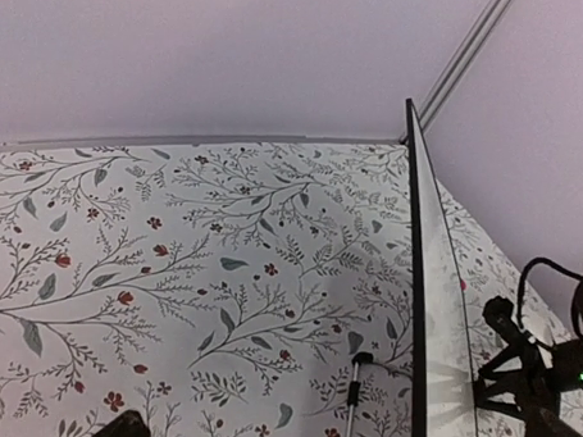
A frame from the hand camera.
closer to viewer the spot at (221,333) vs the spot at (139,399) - the spot at (139,399)
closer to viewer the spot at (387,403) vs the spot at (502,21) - the spot at (387,403)
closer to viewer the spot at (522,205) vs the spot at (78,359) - the spot at (78,359)
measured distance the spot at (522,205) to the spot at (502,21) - 0.38 meters
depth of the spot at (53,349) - 0.32 meters
